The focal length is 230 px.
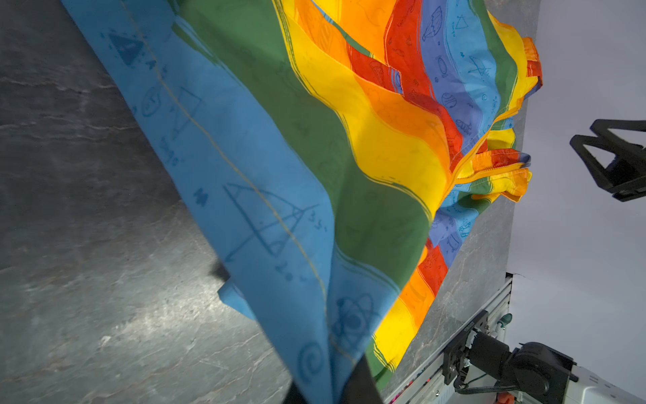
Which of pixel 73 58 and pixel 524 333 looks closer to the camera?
pixel 73 58

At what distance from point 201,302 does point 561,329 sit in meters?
0.85

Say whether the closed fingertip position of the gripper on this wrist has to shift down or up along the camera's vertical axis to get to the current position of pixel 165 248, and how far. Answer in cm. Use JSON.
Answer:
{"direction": "up", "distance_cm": 2.4}

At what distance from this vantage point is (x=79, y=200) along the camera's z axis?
0.358ft

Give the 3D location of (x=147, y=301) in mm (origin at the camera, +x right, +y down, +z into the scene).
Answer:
(-102, 55, 130)

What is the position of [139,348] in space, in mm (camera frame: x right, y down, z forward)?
(-107, 80, 130)

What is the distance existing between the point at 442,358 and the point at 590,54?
0.70 metres

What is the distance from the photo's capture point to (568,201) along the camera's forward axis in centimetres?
55.3

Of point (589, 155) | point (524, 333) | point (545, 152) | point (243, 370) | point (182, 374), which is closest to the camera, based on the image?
point (182, 374)

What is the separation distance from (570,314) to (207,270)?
0.85 meters

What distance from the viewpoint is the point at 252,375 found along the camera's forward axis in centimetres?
17.6

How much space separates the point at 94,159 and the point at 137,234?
40 millimetres

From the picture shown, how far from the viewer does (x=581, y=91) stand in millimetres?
522

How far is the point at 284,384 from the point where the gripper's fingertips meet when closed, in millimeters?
147

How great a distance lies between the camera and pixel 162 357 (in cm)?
13.8

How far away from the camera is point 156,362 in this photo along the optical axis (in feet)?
0.45

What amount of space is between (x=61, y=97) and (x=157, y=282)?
95 millimetres

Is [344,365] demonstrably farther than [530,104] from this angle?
No

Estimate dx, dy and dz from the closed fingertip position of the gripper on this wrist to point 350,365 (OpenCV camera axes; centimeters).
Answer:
(0.8, -0.6, -2.9)

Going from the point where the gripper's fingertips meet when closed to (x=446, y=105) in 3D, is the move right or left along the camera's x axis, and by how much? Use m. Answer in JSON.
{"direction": "right", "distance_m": 0.121}

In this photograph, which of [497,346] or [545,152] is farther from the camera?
[545,152]

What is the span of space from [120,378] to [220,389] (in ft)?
0.21

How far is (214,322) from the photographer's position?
154mm

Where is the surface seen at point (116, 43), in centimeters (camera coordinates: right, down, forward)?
(-9.3, -6.4, 10.0)

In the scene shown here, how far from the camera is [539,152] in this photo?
0.58 m

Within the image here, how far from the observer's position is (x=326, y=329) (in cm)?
6.6

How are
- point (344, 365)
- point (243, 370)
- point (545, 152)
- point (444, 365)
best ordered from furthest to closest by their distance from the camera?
1. point (545, 152)
2. point (444, 365)
3. point (243, 370)
4. point (344, 365)
